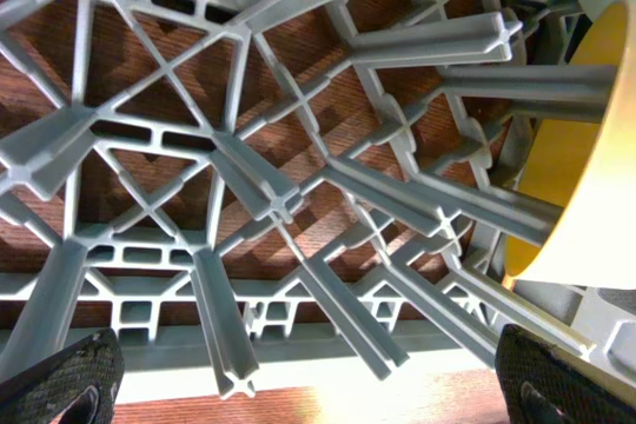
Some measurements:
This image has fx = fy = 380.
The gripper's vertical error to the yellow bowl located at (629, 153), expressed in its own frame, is 38 millimetres up.
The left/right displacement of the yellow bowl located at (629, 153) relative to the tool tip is 97 millimetres right.
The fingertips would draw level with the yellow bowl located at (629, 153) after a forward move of 41 millimetres.
